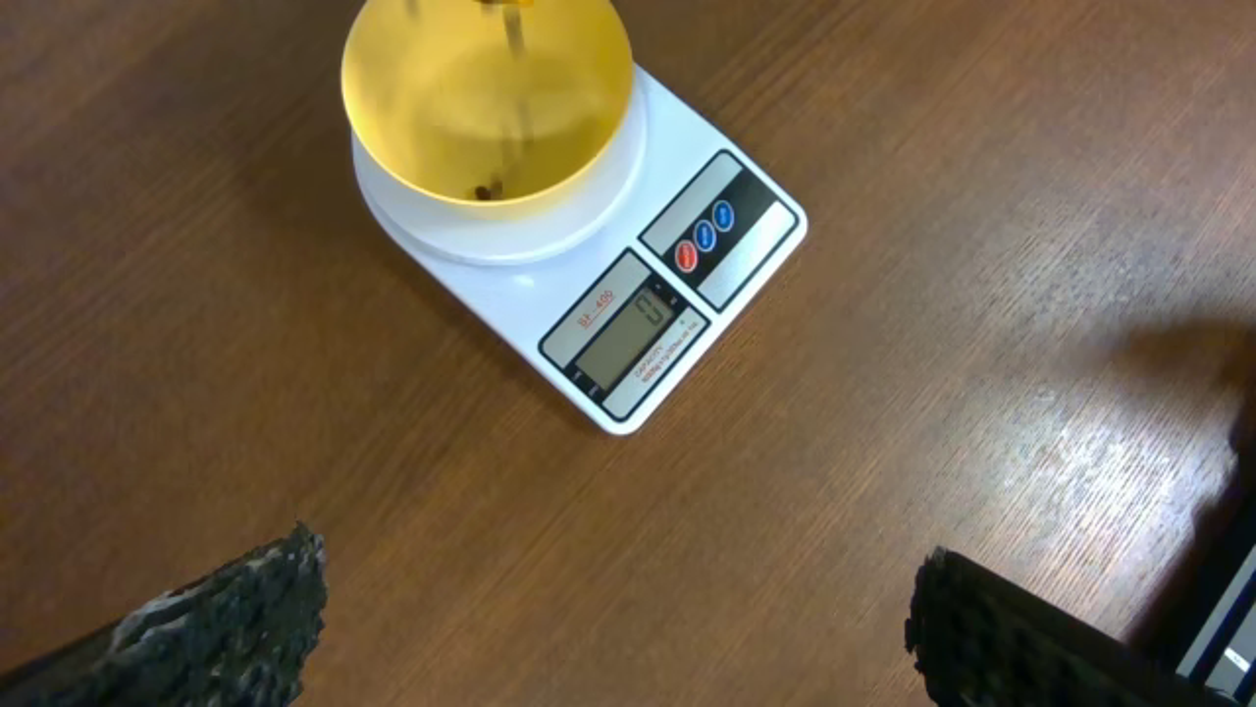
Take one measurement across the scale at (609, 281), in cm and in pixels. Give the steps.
Physical size ~ 15.1 cm
Edge pixels: (473, 309), (669, 92)
Apparent size = sqrt((669 - 473)**2 + (309 - 92)**2) = 292 px
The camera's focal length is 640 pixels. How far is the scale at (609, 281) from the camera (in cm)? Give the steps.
Distance = focal length * physical size / apparent size = 640 * 15.1 / 292 = 33.1 cm
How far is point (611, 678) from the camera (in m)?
0.295
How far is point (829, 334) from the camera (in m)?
0.334
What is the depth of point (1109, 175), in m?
0.360
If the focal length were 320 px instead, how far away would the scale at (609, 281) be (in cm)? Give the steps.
Distance = focal length * physical size / apparent size = 320 * 15.1 / 292 = 16.5 cm
